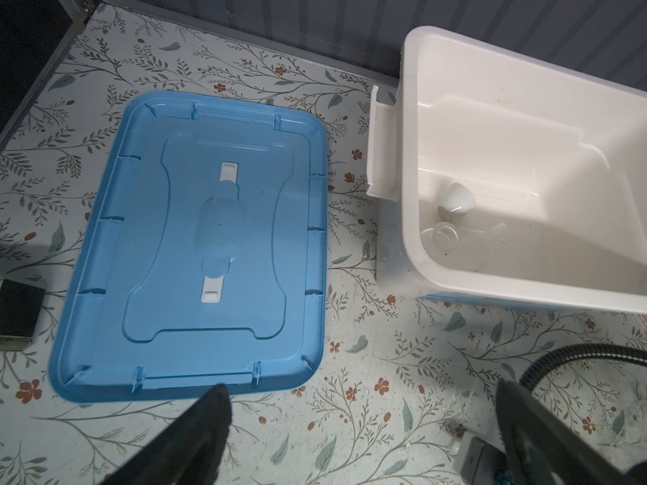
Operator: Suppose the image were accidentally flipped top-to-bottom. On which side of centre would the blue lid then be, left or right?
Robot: Left
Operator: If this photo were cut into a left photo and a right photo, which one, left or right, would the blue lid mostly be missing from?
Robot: Right
